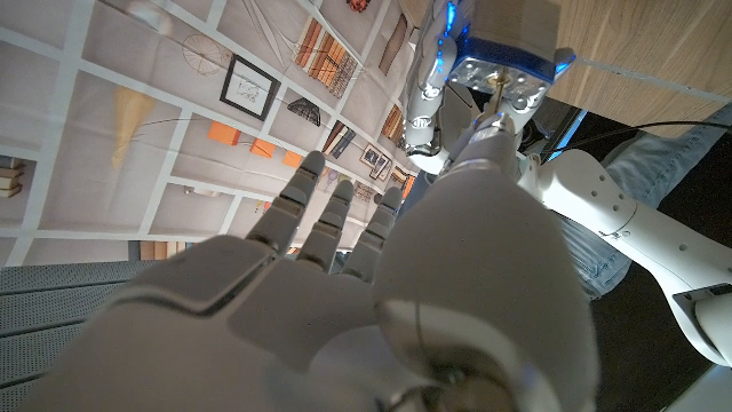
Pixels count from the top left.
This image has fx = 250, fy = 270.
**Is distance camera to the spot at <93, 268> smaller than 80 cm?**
no

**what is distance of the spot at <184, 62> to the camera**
That's 48.4 cm.

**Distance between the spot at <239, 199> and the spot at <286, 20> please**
Around 42.6 cm, point to point.

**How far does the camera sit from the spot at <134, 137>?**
The depth is 49.4 cm.

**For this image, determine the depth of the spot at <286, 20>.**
It's 55.9 cm away.

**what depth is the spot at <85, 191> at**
Somewhere near 49.0 cm.

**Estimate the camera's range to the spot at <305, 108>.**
69.7 cm from the camera.

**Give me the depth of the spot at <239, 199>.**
70.9 cm.

